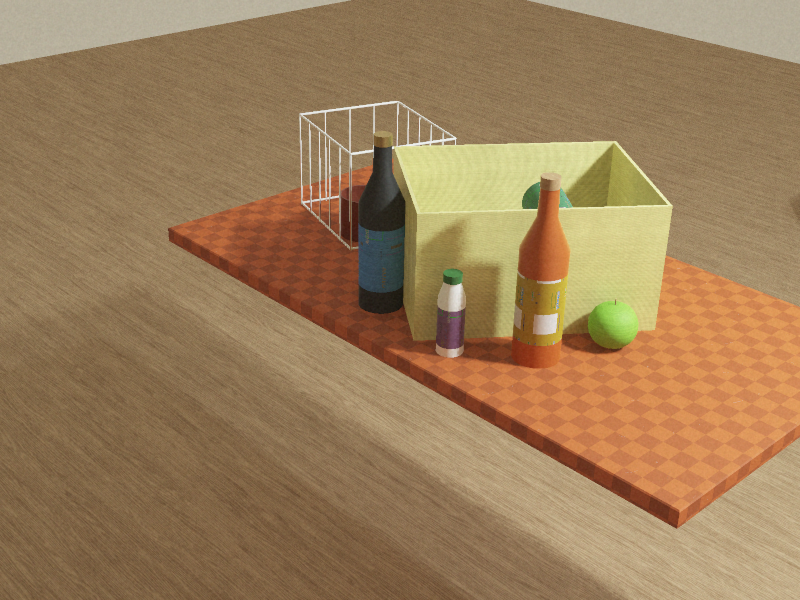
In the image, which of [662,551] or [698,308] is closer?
[698,308]

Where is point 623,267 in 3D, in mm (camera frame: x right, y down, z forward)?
(355, -52, 1775)

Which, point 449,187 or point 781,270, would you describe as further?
point 781,270

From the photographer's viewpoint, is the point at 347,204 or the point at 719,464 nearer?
the point at 719,464

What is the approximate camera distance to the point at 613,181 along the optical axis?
6.576 feet

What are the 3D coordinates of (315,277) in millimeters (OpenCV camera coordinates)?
(-150, -40, 1984)

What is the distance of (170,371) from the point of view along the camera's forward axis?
10.394ft

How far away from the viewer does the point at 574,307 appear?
5.897ft

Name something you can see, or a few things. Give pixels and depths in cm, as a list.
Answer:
- bottle (451, 315): 171.0 cm

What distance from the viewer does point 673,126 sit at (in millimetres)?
5184

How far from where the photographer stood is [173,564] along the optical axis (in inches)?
96.47

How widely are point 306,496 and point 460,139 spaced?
2626mm

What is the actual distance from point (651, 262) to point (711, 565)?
100.2cm

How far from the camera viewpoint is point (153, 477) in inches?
107.38

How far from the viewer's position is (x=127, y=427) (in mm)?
2916

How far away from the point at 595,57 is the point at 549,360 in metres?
4.81

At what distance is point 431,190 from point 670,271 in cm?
46.1

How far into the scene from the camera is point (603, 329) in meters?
1.74
